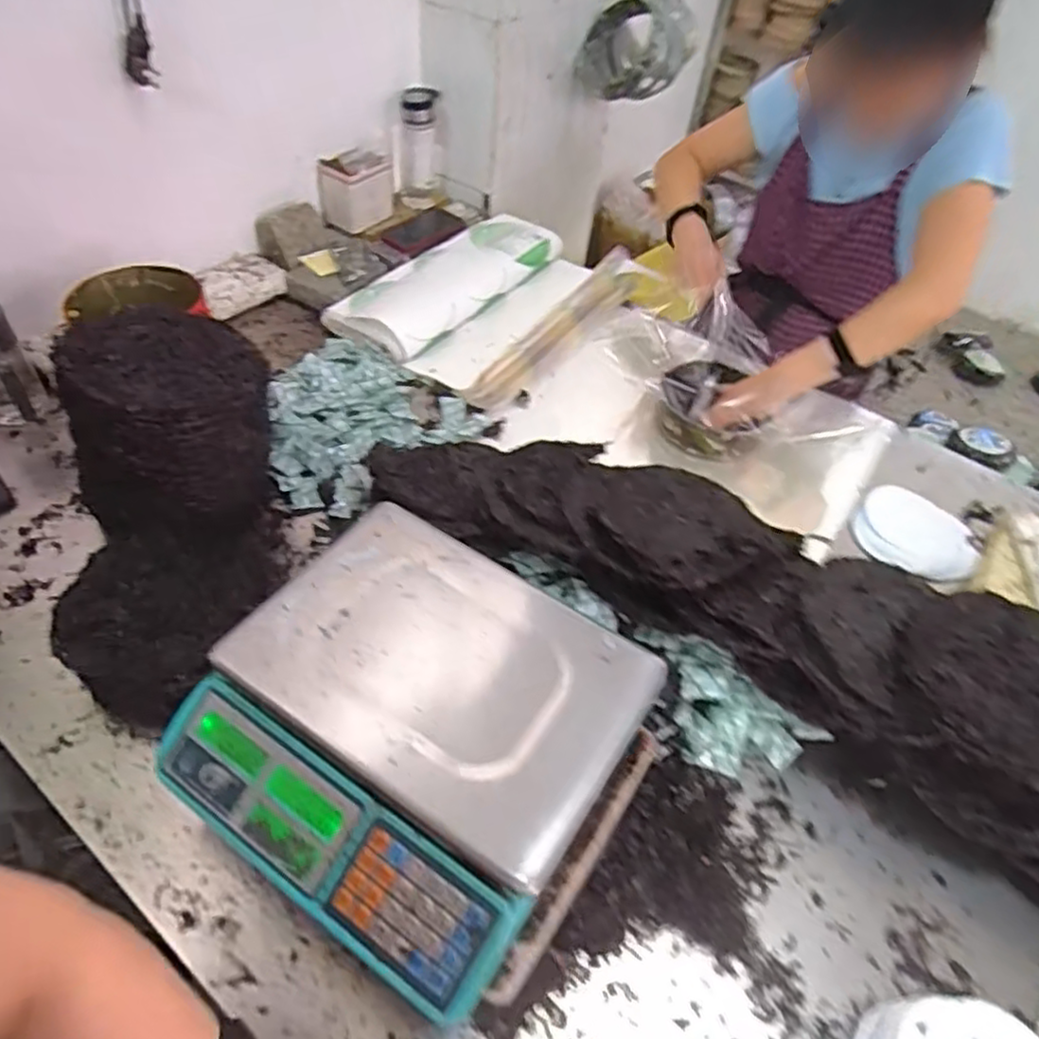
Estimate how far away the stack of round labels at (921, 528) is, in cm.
98.4
